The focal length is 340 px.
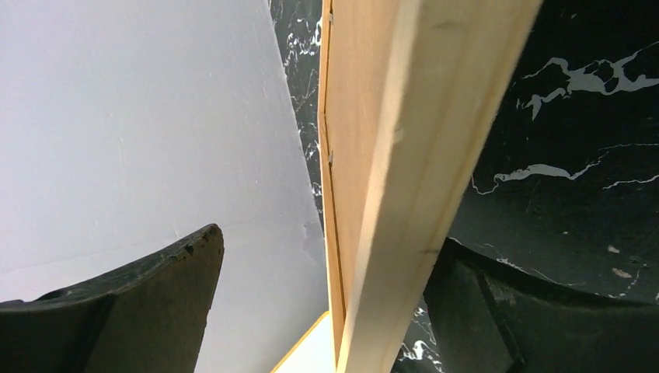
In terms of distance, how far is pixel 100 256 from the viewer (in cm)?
48.7

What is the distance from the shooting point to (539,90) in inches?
7.03

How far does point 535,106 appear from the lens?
7.19 inches

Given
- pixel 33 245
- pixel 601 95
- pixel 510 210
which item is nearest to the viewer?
pixel 601 95

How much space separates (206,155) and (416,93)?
525mm

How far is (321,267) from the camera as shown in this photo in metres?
0.583

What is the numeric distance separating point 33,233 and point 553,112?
0.610 metres

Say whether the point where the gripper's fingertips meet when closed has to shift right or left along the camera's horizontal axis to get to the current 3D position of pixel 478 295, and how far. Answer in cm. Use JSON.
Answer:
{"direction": "right", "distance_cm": 4.3}

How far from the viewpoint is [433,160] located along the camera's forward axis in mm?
75

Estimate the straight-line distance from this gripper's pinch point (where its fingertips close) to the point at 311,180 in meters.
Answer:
0.438

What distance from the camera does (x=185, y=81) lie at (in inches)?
21.51

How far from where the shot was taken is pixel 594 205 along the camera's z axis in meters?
0.165

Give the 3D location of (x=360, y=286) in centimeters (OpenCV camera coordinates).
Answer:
(1.1, 2.9, 10.1)

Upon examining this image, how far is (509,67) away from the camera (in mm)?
62

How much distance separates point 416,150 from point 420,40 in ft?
0.075

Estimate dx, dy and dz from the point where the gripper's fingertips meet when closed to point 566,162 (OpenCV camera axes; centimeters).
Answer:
(12.9, -3.2, 2.4)

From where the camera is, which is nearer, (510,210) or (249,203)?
(510,210)

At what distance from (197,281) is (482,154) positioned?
192 mm

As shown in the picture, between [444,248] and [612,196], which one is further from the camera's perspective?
[612,196]

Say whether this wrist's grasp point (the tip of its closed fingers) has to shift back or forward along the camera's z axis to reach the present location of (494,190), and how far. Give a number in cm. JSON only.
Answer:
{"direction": "forward", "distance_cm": 7.2}

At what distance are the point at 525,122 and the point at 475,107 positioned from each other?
151 millimetres

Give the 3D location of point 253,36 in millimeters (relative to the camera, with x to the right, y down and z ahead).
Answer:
(-122, -268, 586)

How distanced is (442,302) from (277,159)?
1.599ft

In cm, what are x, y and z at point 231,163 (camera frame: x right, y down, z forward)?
(-15.2, -4.3, 55.6)

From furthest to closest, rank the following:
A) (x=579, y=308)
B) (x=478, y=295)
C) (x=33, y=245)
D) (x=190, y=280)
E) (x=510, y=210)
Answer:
(x=33, y=245) → (x=510, y=210) → (x=190, y=280) → (x=478, y=295) → (x=579, y=308)

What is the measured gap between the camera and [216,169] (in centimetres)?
54.8
